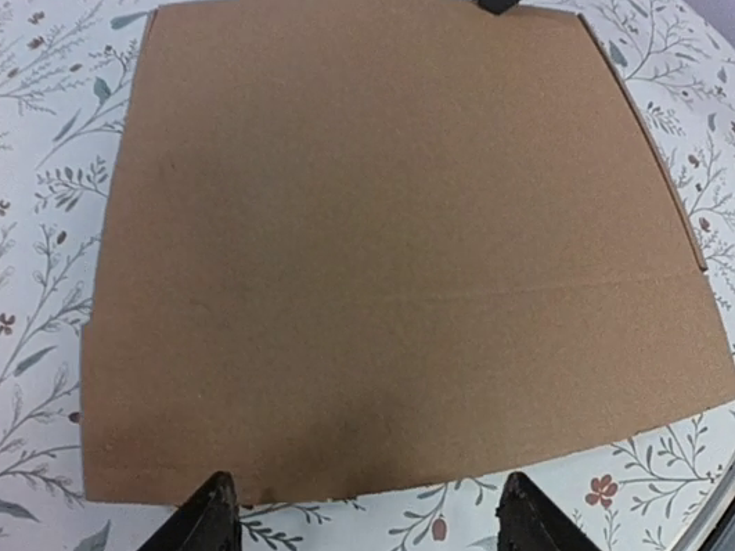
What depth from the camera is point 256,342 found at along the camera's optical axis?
0.148 meters

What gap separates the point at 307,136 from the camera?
0.183 metres

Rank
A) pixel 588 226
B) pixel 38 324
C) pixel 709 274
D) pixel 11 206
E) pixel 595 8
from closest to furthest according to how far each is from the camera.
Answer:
pixel 588 226, pixel 38 324, pixel 11 206, pixel 709 274, pixel 595 8

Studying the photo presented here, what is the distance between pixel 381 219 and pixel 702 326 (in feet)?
0.485

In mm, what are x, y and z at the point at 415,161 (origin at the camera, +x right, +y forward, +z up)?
(19, 184, 45)

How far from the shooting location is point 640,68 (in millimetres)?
326

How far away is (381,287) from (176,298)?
0.070 meters

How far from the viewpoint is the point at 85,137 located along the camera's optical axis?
24.8cm

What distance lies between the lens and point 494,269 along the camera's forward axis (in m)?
0.168

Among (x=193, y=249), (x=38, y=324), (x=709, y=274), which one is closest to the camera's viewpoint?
(x=193, y=249)

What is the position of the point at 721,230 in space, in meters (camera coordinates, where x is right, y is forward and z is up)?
(0.254, 0.272, 0.030)

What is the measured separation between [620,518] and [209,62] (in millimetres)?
302

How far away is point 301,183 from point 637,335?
0.473ft

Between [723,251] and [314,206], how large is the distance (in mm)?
284

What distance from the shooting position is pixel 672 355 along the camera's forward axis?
163mm

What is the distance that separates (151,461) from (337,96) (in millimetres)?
160

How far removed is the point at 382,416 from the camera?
14.4cm

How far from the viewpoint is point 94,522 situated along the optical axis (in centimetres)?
17.4

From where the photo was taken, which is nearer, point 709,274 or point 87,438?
point 87,438

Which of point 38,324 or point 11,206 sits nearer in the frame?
point 38,324

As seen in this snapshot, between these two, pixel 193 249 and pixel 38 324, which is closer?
pixel 193 249

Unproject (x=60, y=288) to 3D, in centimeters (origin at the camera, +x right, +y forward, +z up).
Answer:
(-16.2, 21.3, -0.8)

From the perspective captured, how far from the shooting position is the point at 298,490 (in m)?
0.132
